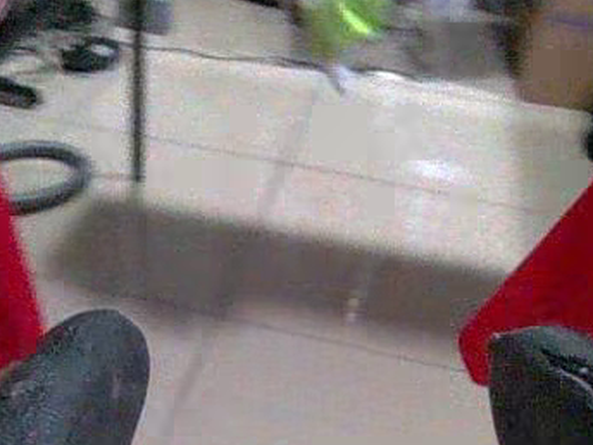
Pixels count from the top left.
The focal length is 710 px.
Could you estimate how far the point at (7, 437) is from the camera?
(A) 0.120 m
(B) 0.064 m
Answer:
(B) 0.064 m
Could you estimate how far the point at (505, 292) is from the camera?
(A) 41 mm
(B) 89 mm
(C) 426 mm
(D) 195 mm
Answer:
(C) 426 mm
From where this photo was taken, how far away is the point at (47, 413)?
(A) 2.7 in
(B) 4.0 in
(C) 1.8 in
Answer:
(A) 2.7 in
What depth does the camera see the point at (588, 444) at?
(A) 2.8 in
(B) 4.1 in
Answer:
(A) 2.8 in
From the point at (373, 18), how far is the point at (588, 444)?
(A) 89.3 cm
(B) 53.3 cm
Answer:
(B) 53.3 cm
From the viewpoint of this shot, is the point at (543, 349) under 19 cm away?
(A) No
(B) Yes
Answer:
(B) Yes
